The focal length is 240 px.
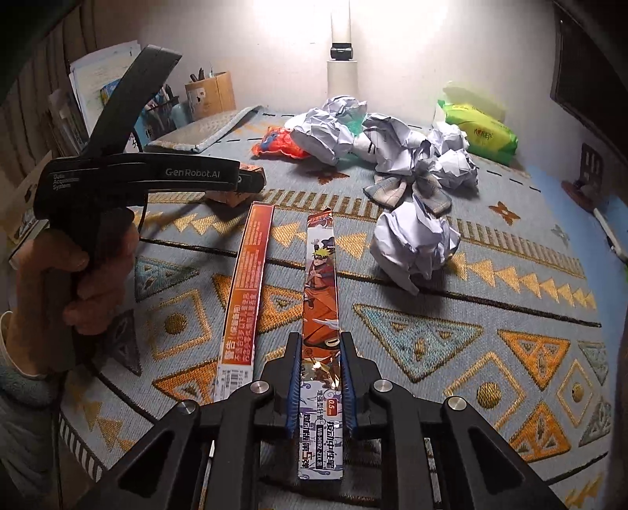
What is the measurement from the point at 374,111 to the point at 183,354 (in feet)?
1.506

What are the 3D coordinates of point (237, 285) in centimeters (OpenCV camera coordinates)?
(-4.5, 0.5, 13.4)

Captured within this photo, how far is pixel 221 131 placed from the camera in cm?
34.0

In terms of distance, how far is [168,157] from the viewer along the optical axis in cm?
9.4

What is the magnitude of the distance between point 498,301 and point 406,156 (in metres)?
0.147

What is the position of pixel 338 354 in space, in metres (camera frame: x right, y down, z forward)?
(0.010, 0.036, 0.107)

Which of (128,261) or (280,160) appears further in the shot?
(280,160)

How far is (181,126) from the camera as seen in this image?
1.252ft

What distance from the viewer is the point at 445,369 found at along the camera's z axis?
11.4 cm

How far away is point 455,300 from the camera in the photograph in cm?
14.0

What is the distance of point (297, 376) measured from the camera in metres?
0.092

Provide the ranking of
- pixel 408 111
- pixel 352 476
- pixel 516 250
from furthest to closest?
pixel 408 111 > pixel 516 250 > pixel 352 476

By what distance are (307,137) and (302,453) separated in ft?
0.792

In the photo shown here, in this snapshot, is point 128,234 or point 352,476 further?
point 128,234

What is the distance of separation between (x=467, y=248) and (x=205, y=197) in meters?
0.254

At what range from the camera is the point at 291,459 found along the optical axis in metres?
0.092

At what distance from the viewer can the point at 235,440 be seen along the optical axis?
0.172 ft

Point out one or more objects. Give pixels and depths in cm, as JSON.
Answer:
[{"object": "matching flat orange box", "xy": [245, 290], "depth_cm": 13.2}]
